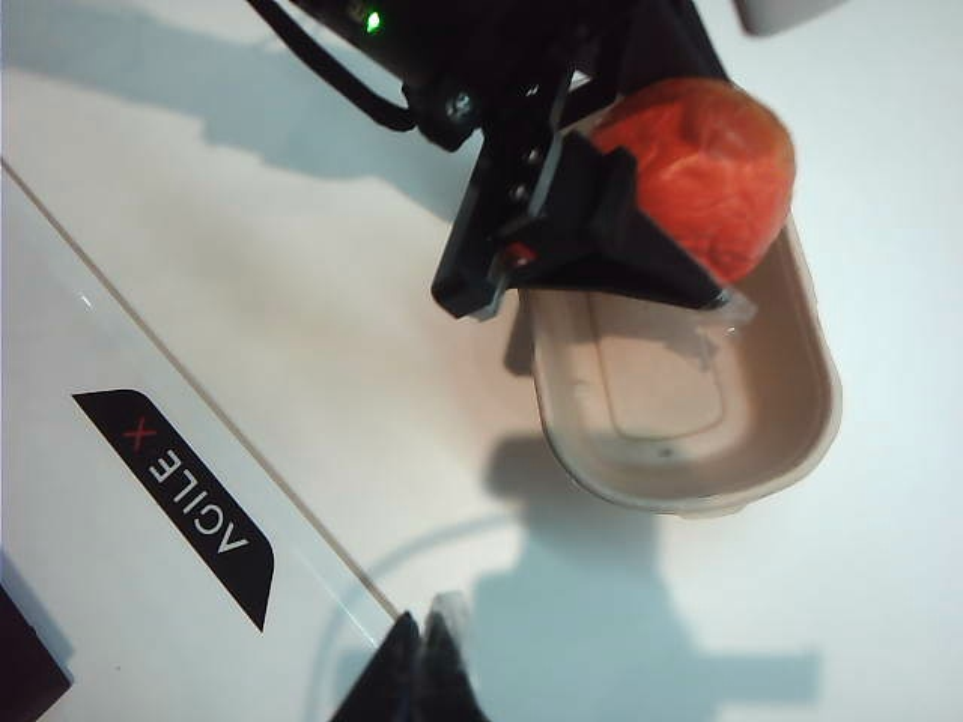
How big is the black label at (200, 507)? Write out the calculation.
True span: about 13.0 cm
Edge pixels: (106, 391), (268, 591)
Apparent span = sqrt((268 - 106)^2 + (591 - 391)^2) = 257 px
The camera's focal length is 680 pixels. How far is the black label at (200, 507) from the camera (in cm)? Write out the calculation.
Distance = focal length * true span / apparent span = 680 * 13.0 / 257 = 34.4 cm
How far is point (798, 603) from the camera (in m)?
0.29
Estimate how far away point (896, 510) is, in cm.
29.5
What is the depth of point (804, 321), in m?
0.27
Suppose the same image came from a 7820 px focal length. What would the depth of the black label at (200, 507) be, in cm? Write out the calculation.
Distance = focal length * true span / apparent span = 7820 * 13.0 / 257 = 395.6 cm
